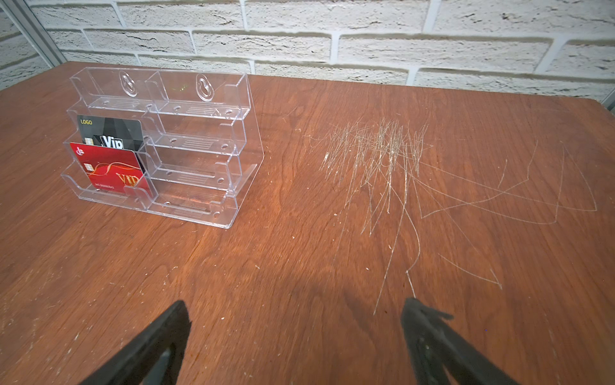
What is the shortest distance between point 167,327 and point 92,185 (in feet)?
0.92

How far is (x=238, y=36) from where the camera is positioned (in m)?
0.40

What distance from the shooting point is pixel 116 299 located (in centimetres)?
17.7

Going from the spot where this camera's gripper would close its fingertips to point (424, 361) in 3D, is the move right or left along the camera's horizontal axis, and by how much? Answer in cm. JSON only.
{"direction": "right", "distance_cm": 5.1}

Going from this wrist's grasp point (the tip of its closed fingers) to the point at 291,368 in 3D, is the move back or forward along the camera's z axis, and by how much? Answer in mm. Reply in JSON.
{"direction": "forward", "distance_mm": 45}

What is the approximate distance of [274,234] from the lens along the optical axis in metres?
0.20

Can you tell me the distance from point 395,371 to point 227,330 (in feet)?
0.38

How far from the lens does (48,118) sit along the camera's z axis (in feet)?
1.30

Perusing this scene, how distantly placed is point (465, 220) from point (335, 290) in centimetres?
13.5

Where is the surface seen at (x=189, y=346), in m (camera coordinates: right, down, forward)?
(-0.076, 0.103, 0.152)

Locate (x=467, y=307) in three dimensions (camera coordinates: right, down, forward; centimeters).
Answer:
(12.1, 7.8, 15.3)

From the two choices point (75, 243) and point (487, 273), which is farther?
point (75, 243)

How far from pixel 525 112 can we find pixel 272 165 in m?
0.34

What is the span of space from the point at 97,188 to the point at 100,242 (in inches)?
2.87

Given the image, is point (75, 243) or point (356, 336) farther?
point (75, 243)

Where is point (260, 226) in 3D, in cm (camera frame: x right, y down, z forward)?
(-3.6, 3.3, 20.9)

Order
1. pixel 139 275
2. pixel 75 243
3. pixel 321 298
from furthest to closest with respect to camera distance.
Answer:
pixel 75 243
pixel 139 275
pixel 321 298

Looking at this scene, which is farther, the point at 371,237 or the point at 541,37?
the point at 541,37

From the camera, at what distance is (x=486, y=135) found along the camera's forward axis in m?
0.27

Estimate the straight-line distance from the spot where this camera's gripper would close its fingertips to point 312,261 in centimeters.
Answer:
9.0

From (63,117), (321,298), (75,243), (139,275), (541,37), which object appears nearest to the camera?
(321,298)

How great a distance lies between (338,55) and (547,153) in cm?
31.1

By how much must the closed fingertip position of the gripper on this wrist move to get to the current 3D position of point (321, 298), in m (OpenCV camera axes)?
(0.018, 0.027, 0.070)

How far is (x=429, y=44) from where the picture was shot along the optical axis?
34.2 centimetres

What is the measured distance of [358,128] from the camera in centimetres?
29.2

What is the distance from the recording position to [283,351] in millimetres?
146

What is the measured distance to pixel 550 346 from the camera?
136 mm
